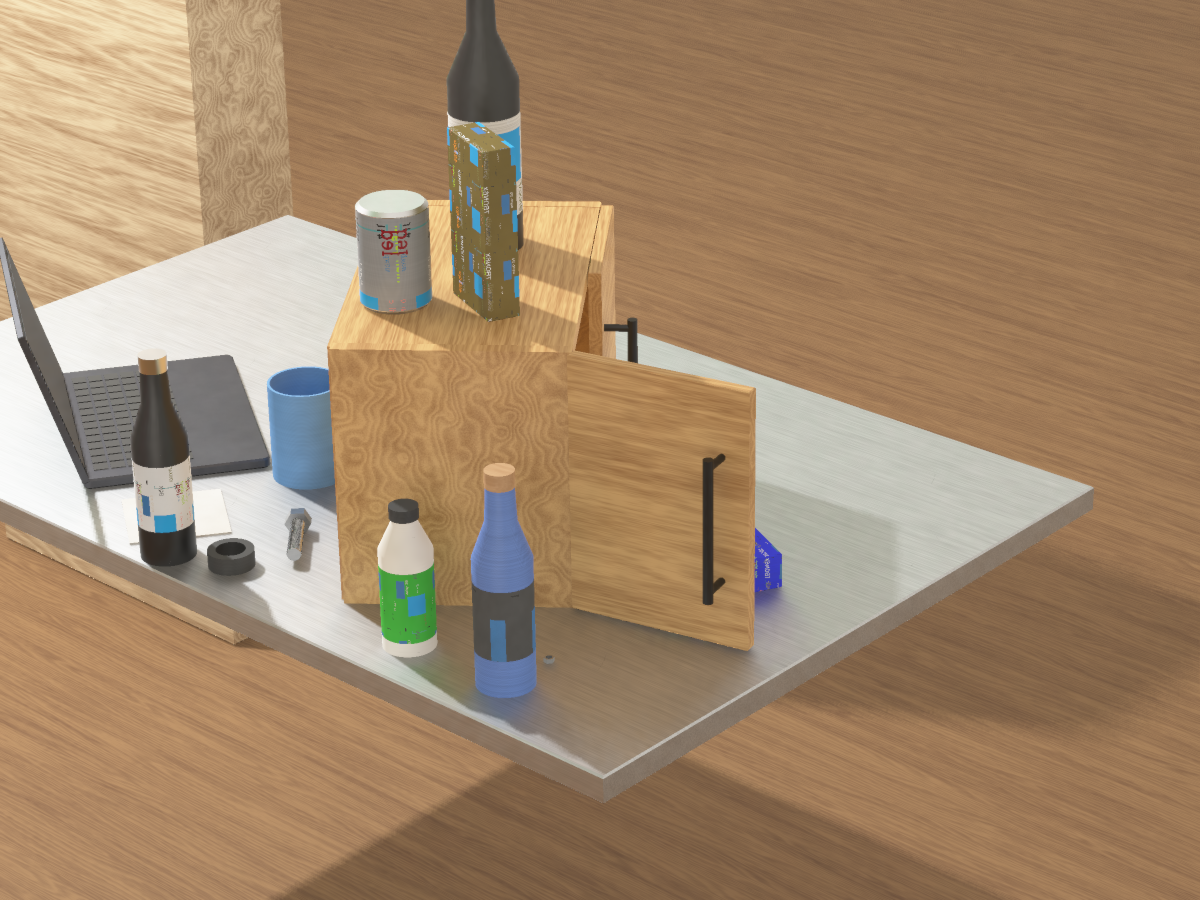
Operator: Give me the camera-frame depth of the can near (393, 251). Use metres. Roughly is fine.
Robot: About 3.1 m from the camera.
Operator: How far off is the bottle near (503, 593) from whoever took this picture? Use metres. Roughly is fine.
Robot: Approximately 2.9 m.
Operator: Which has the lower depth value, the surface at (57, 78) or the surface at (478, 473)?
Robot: The surface at (478, 473), I think.
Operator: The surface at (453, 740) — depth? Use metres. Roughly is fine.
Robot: It's roughly 4.3 m from the lens.
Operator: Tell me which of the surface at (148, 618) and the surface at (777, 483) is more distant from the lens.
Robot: The surface at (148, 618) is more distant.
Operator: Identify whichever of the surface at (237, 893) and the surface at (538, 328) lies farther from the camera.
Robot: The surface at (237, 893), by depth.
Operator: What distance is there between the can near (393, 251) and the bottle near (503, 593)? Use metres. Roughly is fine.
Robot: Approximately 0.4 m.
